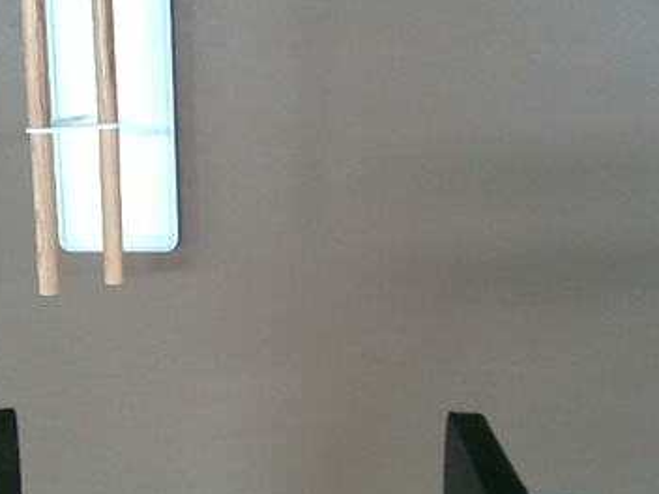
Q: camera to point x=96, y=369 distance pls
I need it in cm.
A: Approximately 66.3 centimetres.
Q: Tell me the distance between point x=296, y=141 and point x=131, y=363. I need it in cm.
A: Approximately 25.3 centimetres.
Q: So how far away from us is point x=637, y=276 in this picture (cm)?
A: Approximately 65.3 centimetres.
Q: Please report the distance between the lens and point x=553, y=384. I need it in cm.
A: Approximately 67.3 centimetres.
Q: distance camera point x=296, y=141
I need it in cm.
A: Approximately 62.1 centimetres.
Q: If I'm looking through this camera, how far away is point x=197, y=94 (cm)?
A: Approximately 61.0 centimetres.
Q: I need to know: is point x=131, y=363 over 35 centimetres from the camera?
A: Yes.
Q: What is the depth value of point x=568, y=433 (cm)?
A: Approximately 68.4 centimetres.
